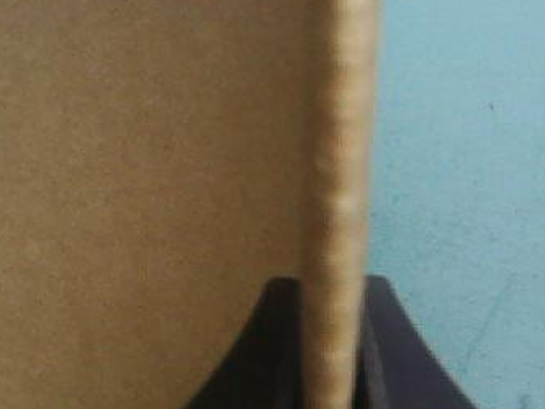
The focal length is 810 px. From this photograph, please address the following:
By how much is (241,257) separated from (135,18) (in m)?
0.06

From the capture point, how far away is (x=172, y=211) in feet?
0.58

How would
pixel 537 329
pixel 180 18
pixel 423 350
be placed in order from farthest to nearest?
pixel 537 329
pixel 180 18
pixel 423 350

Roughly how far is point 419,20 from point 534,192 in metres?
0.11

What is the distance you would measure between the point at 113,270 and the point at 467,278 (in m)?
0.25

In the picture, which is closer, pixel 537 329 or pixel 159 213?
pixel 159 213

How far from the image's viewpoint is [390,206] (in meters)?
0.40

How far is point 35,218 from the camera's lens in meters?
0.18

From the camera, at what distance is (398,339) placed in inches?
3.97

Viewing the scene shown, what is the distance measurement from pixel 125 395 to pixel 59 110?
0.07m

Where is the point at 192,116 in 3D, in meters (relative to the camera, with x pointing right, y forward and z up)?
(-0.017, 0.169, 0.018)

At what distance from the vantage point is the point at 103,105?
0.17m

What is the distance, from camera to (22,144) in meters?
0.17

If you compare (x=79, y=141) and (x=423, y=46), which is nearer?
(x=79, y=141)

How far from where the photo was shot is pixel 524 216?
39.6cm

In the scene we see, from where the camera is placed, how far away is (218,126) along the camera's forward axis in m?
0.17

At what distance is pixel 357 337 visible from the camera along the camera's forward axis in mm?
100

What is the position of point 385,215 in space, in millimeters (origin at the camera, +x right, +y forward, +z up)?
(56, 403, -5)

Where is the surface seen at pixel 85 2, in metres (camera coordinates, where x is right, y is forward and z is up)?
(-0.038, 0.163, 0.041)

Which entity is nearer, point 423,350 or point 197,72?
point 423,350

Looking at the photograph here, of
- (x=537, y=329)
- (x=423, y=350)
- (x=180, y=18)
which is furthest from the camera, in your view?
(x=537, y=329)

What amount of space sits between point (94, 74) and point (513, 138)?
11.33 inches

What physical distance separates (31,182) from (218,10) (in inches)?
2.16
